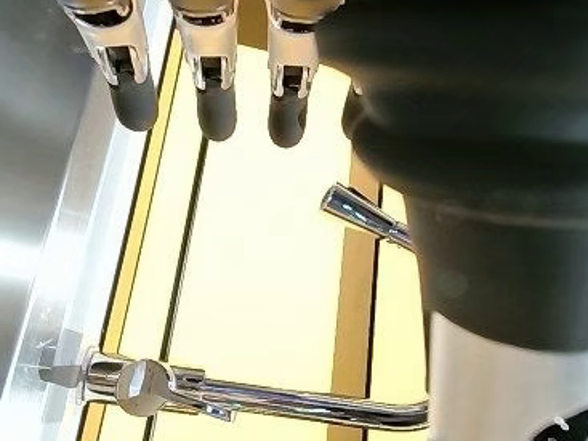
the depth at the point at (470, 223)? (Unit: cm) Answer in a sentence. -> The camera is 6.5 cm from the point at (470, 223).
Range to the point at (460, 244)? (Unit: cm) Tell me briefly. -> Close to 6.8 cm.
Estimate depth: the point at (260, 396). (Unit: cm) Tell me briefly. -> Roughly 40.7 cm.
camera to the point at (31, 204) distance pls
(Unit: cm) Tell me briefly. -> Looks like 40.8 cm.
What's the camera's distance to the point at (369, 121)? (Unit: cm) Answer in a sentence. -> It's about 6.8 cm away.
Say the depth of the point at (527, 401). (Unit: cm) Tell me briefly. -> About 7.5 cm.
Quick one: depth of the point at (579, 204)? (Unit: cm) Answer in a sentence. -> Its depth is about 5.8 cm.
